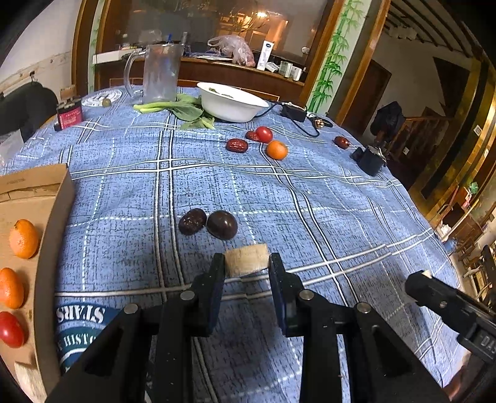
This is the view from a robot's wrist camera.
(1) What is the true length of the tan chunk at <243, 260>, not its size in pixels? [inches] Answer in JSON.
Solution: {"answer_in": 1.1}
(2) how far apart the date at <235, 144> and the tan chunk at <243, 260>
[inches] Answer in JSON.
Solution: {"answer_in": 7.9}
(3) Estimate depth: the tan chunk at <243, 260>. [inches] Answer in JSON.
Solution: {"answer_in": 4.3}
